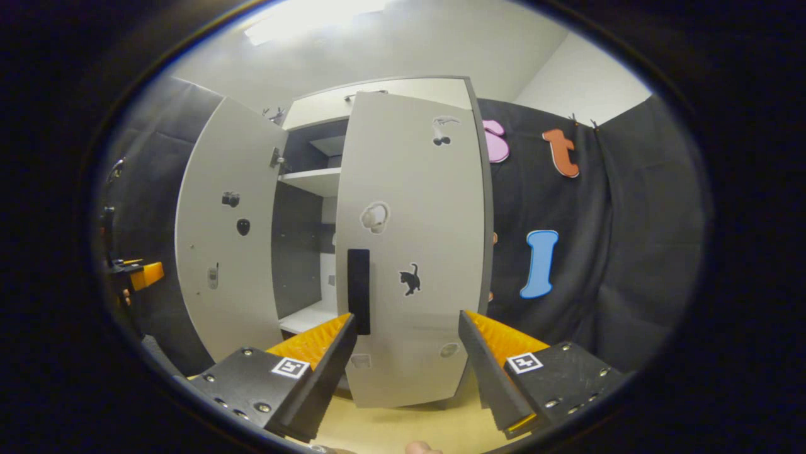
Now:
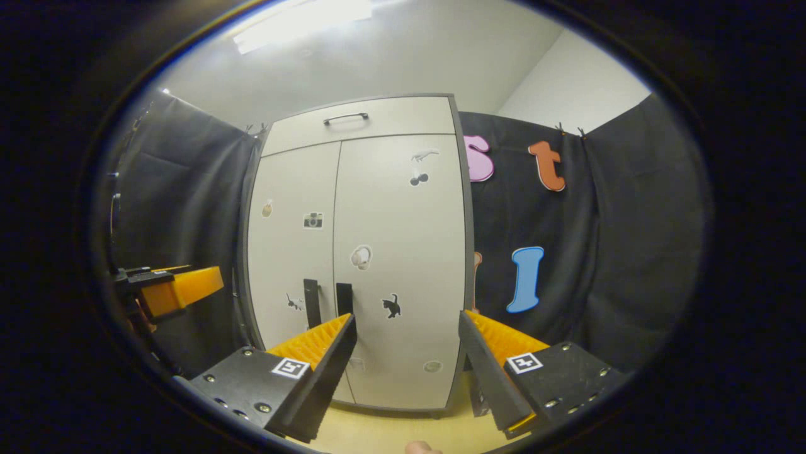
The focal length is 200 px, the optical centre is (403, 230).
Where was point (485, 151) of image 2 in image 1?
[500, 135]
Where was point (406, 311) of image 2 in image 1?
[425, 287]
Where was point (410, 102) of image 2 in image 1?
[429, 82]
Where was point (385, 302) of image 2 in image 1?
[403, 275]
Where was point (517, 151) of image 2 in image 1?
[531, 137]
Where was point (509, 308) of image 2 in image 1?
[522, 292]
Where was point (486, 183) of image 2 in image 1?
[502, 164]
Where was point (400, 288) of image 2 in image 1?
[418, 259]
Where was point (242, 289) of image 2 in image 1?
hidden
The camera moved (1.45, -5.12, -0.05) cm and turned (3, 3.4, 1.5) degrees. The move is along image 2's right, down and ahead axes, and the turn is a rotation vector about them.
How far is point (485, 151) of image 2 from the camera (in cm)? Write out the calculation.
Match in image 1: (500, 135)
Lens distortion: too large to triangulate
Depth by eye ≈ 72.4 cm
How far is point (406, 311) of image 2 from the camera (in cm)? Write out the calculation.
Match in image 1: (425, 287)
Lens distortion: too large to triangulate
Depth by eye ≈ 37.3 cm
